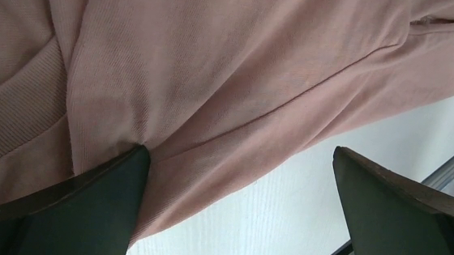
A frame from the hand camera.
[request] Within 28 mm, is the end effector aimed at the pink cloth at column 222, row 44? Write 1 for yes and 0 for no.
[reply] 0
[request] How much further along its pointing direction must the tool tip go to reach the level of the pink cloth?
[reply] 36 mm.
